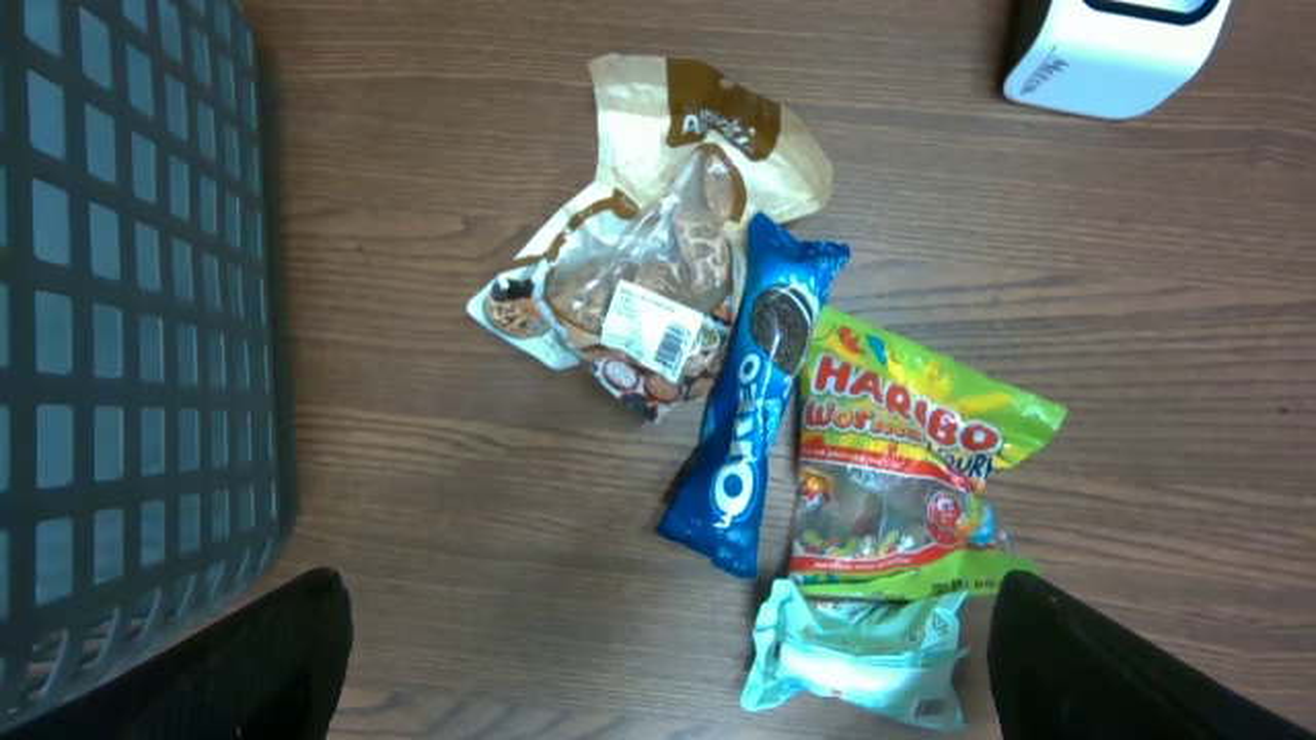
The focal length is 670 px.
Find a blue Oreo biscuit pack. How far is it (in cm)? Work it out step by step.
Location: (714, 512)
Edge pixels: (706, 553), (800, 242)
Size in pixels = √((800 − 706)² + (553 − 242)²) = 325 px
True size ≈ 17.9 cm
Distance from the camera = focal length × true size ÷ size in pixels = 670 × 17.9 ÷ 325 = 36.9 cm
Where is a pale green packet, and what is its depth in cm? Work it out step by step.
Location: (870, 654)
Edge pixels: (755, 647), (954, 661)
Size in pixels = √((954 − 755)² + (661 − 647)²) = 199 px
True size ≈ 10.4 cm
Distance from the camera = focal length × true size ÷ size in pixels = 670 × 10.4 ÷ 199 = 35.0 cm
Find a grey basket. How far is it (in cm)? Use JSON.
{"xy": [149, 500], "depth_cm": 25.3}
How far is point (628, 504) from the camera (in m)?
0.396
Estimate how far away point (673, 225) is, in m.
0.374
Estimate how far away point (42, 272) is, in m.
0.214
